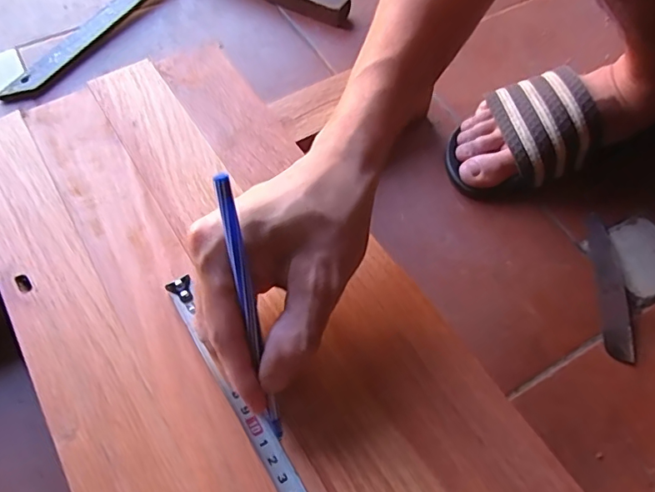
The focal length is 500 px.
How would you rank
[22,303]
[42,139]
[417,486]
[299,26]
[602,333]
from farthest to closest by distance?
[299,26]
[602,333]
[42,139]
[22,303]
[417,486]

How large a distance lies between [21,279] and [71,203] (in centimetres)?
6.3

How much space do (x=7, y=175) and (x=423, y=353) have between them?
1.017 feet

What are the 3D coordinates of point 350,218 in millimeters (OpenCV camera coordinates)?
(11, -13, 241)

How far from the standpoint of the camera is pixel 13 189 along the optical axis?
0.349 m

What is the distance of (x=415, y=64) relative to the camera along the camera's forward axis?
0.285 meters

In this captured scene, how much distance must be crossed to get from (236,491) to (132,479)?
0.054 m

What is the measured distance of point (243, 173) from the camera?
360mm

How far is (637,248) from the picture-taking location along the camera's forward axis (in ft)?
1.483

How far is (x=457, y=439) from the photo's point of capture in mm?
268

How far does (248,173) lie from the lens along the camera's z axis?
36.1 centimetres

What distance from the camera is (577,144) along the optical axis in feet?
1.500

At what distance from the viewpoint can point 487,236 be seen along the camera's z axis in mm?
462

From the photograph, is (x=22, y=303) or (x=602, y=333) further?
(x=602, y=333)

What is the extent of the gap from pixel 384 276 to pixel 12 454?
298 millimetres

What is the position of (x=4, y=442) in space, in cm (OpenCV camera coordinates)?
(-23.6, 14.3, 36.7)

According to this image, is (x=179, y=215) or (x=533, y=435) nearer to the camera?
(x=533, y=435)

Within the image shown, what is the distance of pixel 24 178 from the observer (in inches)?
13.98

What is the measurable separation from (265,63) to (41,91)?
0.248 m

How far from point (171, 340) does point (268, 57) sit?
40.8 cm

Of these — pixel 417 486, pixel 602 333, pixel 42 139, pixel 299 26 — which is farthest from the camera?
pixel 299 26

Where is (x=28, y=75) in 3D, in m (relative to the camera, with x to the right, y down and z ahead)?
(-0.325, -0.185, 0.545)

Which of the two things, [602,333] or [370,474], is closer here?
[370,474]
